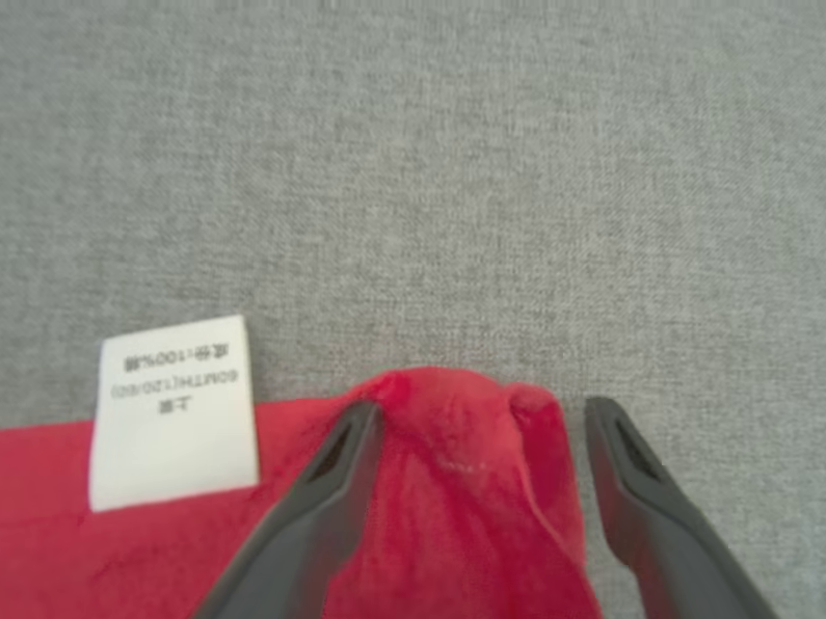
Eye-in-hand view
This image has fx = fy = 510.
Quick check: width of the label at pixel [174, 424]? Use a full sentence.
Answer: Width-wise, the label at pixel [174, 424] comes in at 27 millimeters.
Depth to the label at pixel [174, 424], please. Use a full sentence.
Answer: The camera sees the label at pixel [174, 424] at a depth of 92 millimeters.
